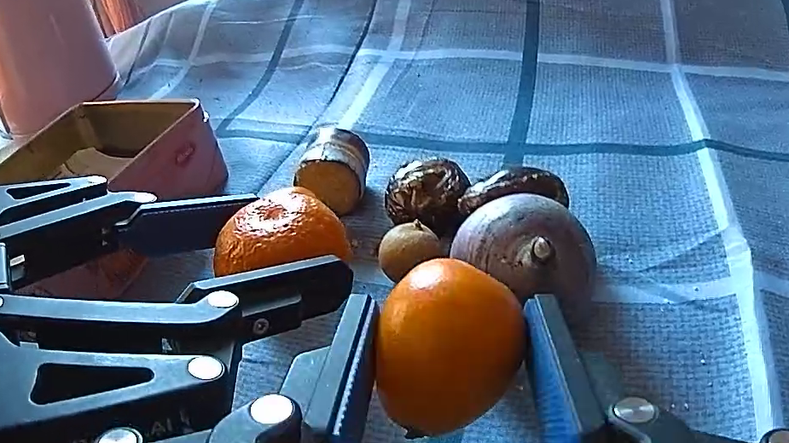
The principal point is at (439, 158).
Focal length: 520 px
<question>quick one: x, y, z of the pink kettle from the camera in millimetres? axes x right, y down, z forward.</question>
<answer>(-372, -111, 371)</answer>
